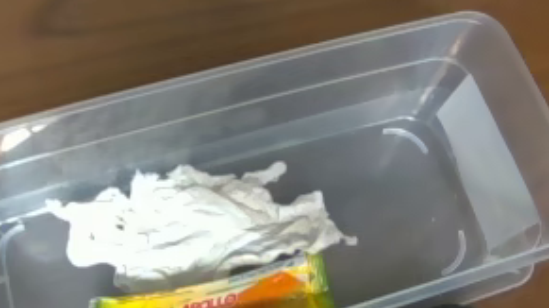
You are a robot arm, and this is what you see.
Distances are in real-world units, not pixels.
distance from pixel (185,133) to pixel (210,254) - 7 cm
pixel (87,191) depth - 36 cm
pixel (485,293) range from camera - 38 cm
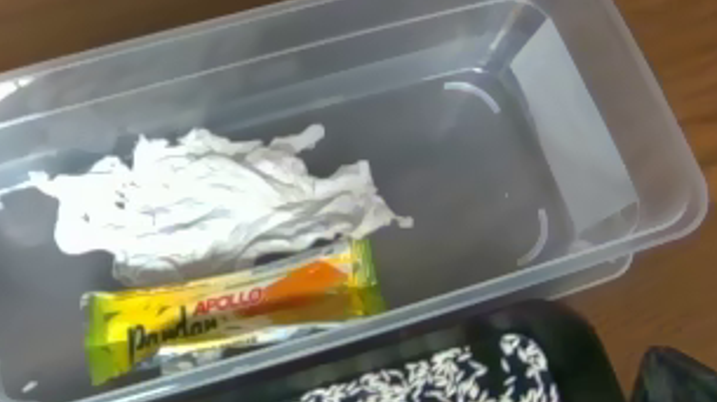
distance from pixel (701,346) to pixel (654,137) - 14 cm
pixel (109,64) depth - 30 cm
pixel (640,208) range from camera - 32 cm
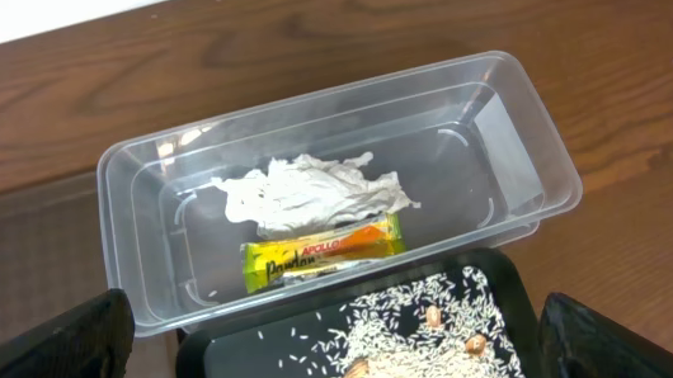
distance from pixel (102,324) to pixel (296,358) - 28 cm
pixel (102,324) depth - 8 cm
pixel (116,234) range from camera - 27 cm
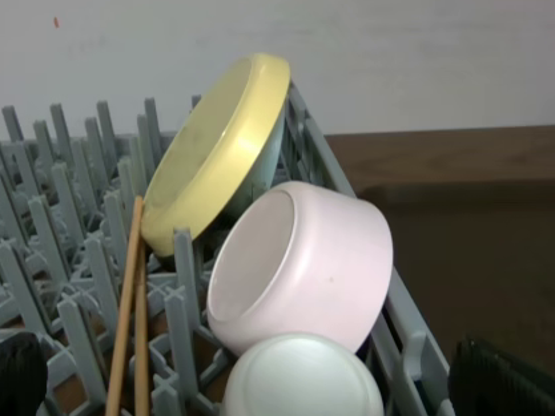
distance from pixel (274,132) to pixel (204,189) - 6 cm
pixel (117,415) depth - 23 cm
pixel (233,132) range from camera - 27 cm
